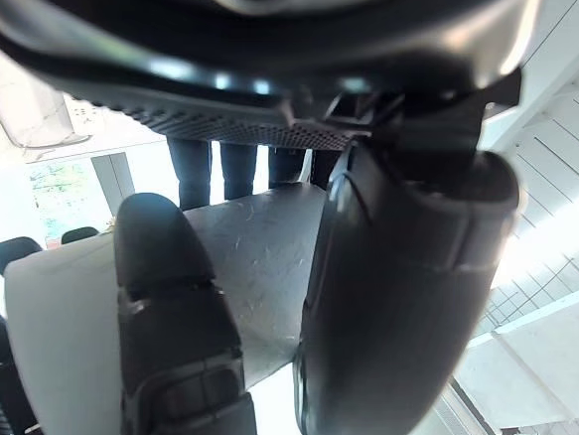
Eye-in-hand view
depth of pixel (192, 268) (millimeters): 66
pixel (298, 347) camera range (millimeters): 81
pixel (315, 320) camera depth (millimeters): 64
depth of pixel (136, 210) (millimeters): 76
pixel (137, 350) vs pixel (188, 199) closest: pixel (137, 350)
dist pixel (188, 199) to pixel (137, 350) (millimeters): 81
